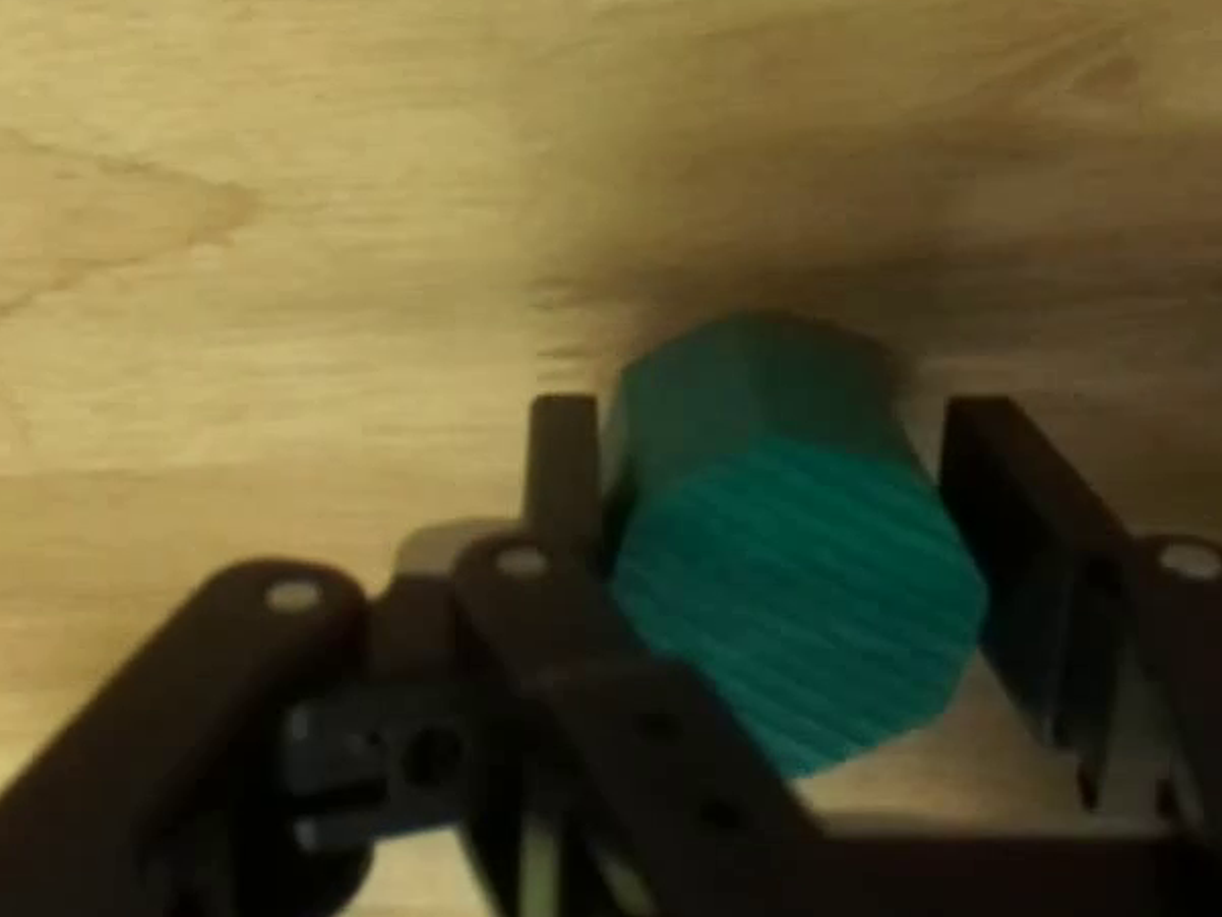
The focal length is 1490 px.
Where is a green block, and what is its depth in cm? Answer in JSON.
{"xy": [800, 600], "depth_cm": 14.5}
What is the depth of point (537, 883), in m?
0.106
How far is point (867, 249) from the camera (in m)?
0.181
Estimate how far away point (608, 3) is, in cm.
17.4
